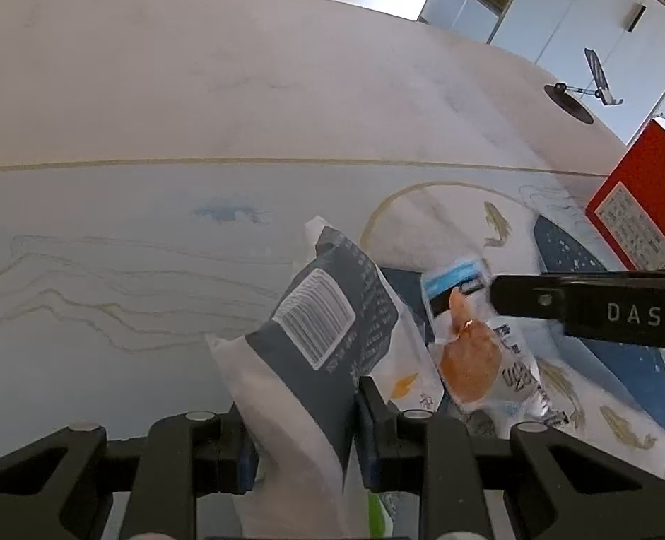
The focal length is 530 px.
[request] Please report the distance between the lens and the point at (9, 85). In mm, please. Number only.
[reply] 273
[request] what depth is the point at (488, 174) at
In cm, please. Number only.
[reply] 41.1
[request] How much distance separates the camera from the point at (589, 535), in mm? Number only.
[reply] 58
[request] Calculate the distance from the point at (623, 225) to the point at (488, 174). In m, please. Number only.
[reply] 0.130
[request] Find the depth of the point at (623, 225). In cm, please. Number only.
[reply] 40.5
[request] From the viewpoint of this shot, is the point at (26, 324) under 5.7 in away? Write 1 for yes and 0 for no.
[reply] 0
